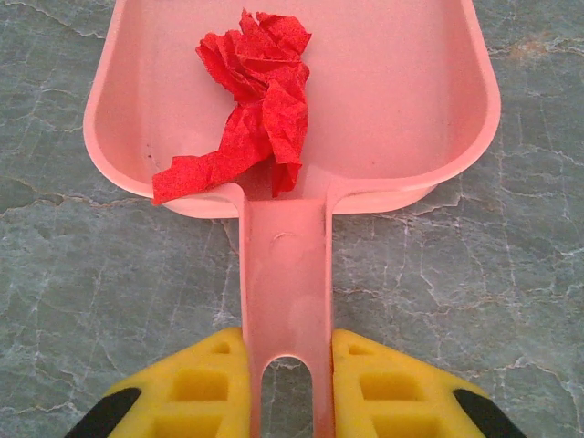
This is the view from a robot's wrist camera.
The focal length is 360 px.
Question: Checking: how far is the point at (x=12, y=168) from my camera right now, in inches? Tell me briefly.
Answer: The camera is separated from the point at (x=12, y=168) by 6.1 inches.

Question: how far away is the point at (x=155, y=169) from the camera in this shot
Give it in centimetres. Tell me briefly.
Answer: Measured from the camera, the point at (x=155, y=169) is 13.8 centimetres away.

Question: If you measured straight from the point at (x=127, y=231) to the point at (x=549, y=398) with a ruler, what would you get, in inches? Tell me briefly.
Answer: distance from the point at (x=127, y=231) to the point at (x=549, y=398) is roughly 6.3 inches

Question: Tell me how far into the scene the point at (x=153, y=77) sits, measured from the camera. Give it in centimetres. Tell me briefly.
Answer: In this image, the depth of the point at (x=153, y=77) is roughly 15.0 centimetres.

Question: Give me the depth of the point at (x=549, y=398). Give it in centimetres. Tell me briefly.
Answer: The range from the camera to the point at (x=549, y=398) is 11.4 centimetres.

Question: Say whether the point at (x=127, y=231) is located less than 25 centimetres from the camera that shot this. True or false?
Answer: true

